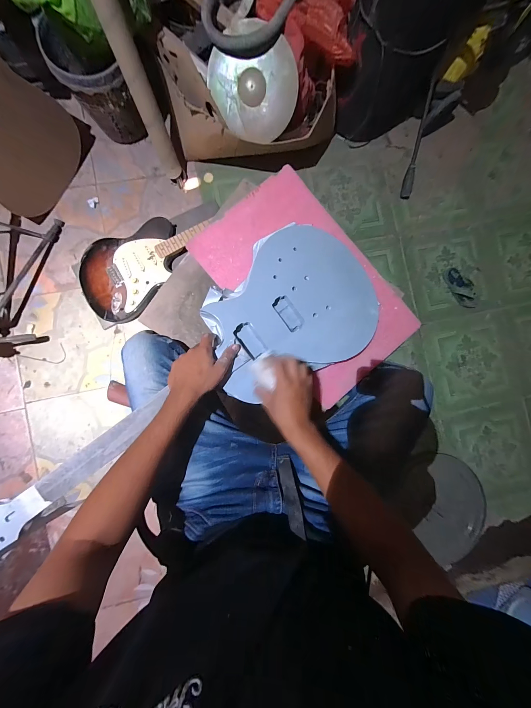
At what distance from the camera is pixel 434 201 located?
1.10 metres

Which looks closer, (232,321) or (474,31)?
(232,321)

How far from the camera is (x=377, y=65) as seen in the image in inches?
32.45

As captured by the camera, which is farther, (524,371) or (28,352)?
(524,371)

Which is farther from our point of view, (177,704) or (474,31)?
(474,31)

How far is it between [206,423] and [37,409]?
0.89 m

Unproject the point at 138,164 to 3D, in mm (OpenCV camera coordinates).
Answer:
(-498, -747, 1020)

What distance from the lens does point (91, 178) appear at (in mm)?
1016

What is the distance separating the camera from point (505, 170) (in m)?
1.24

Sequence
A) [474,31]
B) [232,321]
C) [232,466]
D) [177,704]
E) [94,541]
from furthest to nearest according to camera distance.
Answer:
[474,31] > [232,321] > [232,466] > [94,541] > [177,704]

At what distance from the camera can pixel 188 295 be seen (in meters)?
0.64

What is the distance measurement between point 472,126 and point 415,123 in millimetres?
291

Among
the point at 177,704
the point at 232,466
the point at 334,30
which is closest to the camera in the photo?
the point at 177,704

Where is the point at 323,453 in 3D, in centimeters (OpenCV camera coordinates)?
(9.5, 16.2, 42.4)

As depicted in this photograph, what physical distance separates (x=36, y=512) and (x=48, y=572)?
0.753 feet

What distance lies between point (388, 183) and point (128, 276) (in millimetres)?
1138

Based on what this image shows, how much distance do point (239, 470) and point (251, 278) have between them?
0.39 metres

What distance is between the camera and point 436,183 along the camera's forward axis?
46.93 inches

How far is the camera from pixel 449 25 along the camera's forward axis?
806mm

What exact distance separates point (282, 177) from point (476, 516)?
1412 millimetres

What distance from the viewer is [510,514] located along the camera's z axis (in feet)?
3.65

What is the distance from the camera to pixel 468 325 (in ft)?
3.62

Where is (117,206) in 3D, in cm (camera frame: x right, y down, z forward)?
(-58.7, -58.5, 102.8)
